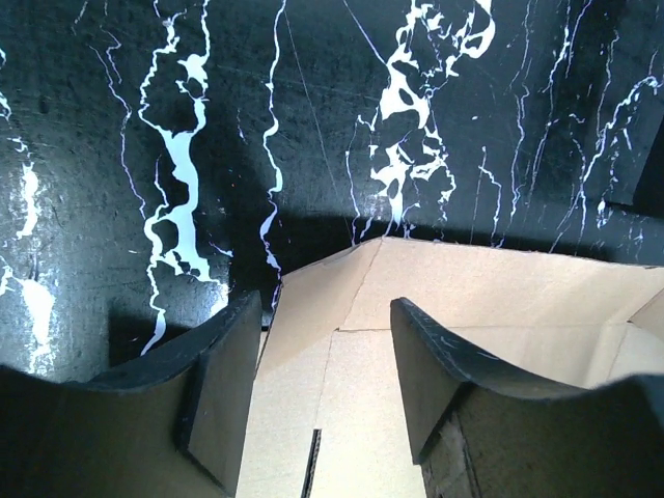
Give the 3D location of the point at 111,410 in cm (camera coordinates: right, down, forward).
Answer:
(-2.6, 1.9, 4.8)

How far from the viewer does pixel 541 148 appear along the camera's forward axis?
230 millimetres

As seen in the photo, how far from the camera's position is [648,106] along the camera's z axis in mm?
256

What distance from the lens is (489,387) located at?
0.066 metres

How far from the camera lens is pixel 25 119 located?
0.443 ft

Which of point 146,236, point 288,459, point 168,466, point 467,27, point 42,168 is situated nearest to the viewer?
point 168,466

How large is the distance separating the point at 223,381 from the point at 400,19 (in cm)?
16.5

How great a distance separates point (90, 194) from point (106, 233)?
1.6 centimetres

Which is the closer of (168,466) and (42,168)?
(168,466)

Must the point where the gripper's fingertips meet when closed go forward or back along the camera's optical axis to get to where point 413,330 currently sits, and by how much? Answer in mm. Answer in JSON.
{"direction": "back", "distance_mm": 39}

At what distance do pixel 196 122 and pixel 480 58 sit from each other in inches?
5.51

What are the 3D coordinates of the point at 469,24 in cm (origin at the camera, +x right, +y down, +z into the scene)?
(6.5, -10.8, 19.0)

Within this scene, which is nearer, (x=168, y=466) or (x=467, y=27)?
(x=168, y=466)

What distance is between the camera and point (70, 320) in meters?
0.158

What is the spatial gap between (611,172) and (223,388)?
278mm

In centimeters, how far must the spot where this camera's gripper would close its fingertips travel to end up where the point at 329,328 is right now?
5.0

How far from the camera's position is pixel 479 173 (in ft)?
0.715

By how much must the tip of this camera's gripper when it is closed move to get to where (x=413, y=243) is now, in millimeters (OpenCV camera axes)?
(38, -24, 33)

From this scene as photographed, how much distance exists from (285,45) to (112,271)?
11.3 cm

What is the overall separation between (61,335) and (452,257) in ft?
0.566

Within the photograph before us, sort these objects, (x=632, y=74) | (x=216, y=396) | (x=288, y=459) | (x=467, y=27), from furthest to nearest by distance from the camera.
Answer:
1. (x=632, y=74)
2. (x=288, y=459)
3. (x=467, y=27)
4. (x=216, y=396)

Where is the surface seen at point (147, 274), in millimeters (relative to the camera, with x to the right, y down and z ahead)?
(-76, 9, 165)

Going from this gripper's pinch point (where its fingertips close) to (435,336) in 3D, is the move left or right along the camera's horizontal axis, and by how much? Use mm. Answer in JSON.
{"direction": "right", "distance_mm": 28}

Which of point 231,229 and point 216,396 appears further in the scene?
point 231,229

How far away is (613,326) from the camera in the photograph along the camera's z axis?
12.23 inches

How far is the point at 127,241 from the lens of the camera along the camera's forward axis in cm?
15.8

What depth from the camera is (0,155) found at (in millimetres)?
135
